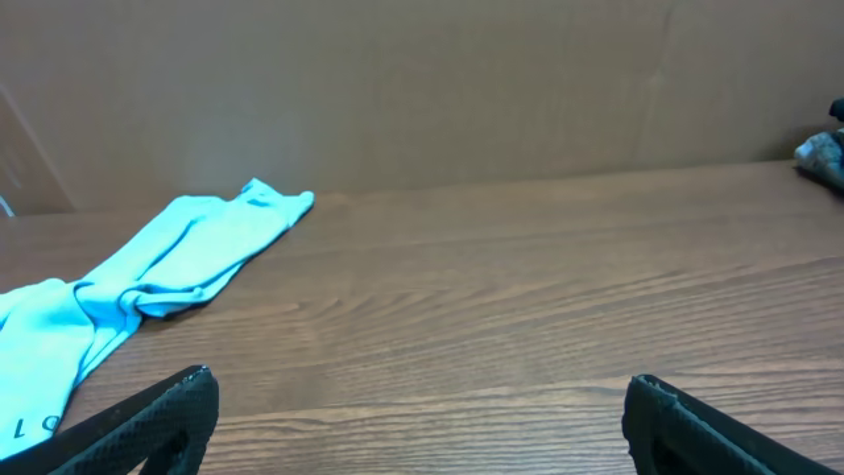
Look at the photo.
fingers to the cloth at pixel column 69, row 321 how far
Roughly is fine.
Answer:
~40 cm
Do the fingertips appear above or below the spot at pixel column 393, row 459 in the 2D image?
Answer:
above
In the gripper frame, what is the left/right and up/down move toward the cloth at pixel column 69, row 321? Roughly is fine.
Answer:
30 cm left, then 15 cm down
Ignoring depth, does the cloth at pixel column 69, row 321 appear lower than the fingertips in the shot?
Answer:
no
